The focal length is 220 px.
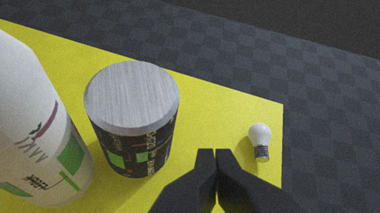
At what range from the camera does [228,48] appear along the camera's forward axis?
1.293 feet

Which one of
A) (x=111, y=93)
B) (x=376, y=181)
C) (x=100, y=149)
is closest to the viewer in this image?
(x=111, y=93)

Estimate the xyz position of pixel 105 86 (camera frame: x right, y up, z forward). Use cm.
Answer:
(-6.5, 1.5, 17.3)

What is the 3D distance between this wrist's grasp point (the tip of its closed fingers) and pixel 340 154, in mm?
255

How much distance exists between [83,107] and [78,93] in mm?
25

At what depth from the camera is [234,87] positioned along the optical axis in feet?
1.131

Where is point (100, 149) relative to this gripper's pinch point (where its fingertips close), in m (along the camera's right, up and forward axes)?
(-0.117, -0.015, 0.121)

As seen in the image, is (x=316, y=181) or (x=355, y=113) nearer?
(x=316, y=181)

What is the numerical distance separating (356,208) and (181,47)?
32.7 cm

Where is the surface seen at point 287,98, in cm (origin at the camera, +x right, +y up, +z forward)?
(15.2, 1.2, 34.8)

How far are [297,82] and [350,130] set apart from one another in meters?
0.103

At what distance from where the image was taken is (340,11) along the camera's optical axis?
2332 mm

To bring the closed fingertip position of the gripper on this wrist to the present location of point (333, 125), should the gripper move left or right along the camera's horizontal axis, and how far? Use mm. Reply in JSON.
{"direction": "right", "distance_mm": 197}

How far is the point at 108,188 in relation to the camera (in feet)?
0.770

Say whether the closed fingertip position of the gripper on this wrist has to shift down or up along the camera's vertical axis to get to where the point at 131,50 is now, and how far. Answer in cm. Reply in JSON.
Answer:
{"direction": "up", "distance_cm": 12.5}

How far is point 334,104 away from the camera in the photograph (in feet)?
1.165

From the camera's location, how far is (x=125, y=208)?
0.226 meters

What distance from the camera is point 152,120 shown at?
162 mm

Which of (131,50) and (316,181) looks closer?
(316,181)

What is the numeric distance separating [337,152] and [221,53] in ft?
0.745

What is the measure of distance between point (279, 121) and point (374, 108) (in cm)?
17.9

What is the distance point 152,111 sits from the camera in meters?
0.167

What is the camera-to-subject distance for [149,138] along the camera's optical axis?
0.555 ft

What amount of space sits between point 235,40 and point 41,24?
12.84 inches

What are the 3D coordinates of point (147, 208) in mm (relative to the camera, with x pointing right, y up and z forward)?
(-44, -105, 229)

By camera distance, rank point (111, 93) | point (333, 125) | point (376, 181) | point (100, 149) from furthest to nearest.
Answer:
point (333, 125) > point (376, 181) > point (100, 149) > point (111, 93)
